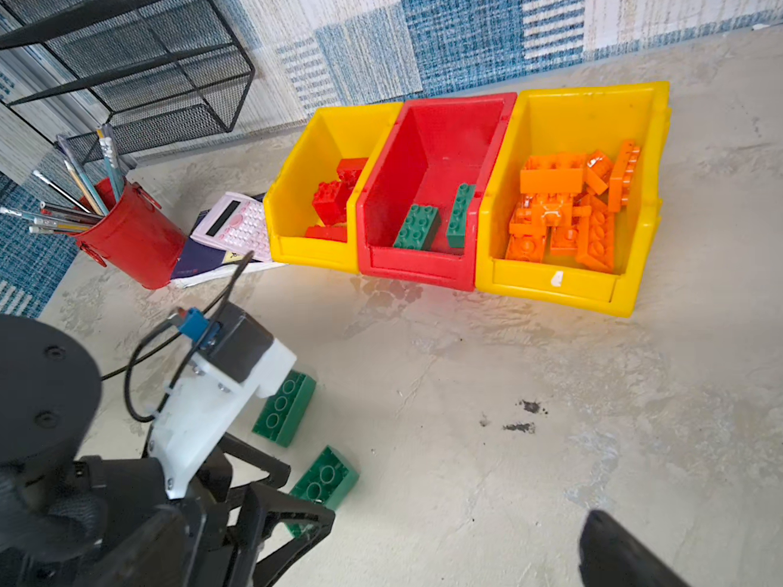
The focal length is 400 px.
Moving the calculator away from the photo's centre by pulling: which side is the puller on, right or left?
left

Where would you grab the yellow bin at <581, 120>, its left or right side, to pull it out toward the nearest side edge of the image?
right

